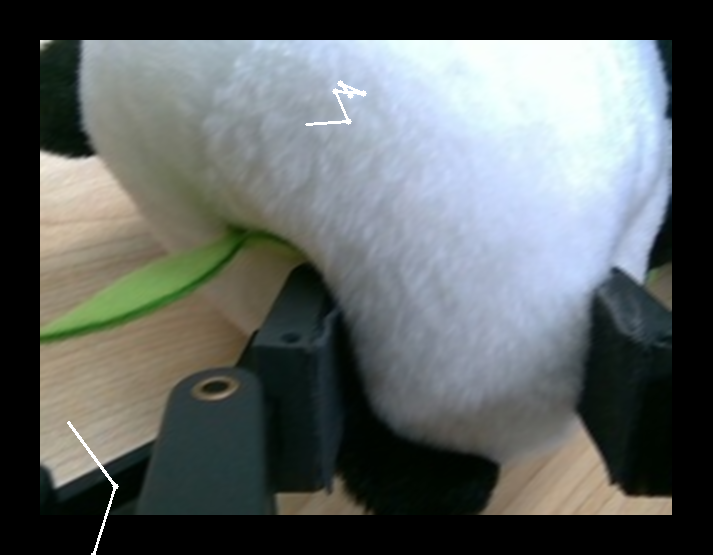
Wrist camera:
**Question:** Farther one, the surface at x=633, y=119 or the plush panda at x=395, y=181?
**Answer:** the surface at x=633, y=119

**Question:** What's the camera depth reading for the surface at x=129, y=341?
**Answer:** 15.0 centimeters

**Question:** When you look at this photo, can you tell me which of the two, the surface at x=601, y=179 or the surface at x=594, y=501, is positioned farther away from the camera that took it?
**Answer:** the surface at x=594, y=501

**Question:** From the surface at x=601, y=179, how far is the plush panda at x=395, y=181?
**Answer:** 3.4 centimeters

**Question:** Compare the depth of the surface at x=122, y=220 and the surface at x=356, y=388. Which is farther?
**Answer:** the surface at x=122, y=220

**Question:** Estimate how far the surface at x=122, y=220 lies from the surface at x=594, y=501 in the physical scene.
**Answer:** 16.7 centimeters

